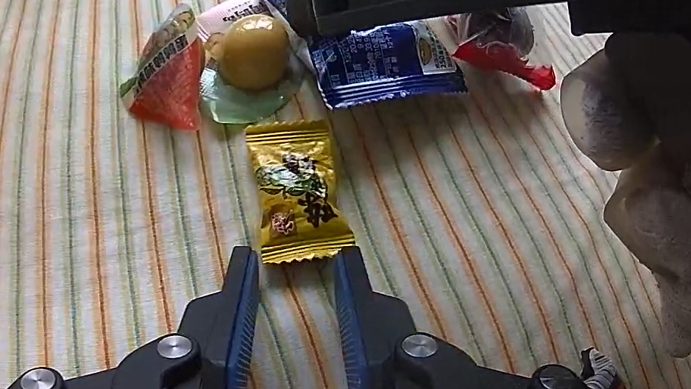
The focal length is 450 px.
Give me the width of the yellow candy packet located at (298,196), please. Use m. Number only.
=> 0.024
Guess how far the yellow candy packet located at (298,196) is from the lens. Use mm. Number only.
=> 132
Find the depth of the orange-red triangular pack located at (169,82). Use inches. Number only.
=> 5.6
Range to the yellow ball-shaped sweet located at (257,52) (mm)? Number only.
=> 155
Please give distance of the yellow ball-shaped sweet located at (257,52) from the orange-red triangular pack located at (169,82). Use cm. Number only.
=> 3.3
